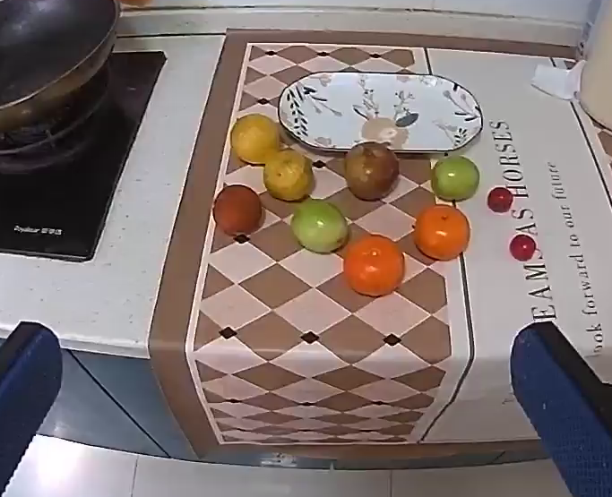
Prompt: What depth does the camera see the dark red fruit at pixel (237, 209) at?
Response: 615 mm

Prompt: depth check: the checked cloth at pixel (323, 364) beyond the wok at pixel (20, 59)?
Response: No

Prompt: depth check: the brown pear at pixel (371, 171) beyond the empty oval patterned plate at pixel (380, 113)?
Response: No

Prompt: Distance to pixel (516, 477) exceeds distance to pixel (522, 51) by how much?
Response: 344 mm

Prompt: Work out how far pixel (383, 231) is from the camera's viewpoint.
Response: 640 mm

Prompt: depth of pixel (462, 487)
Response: 1185 mm

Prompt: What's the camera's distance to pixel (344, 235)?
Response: 605 mm

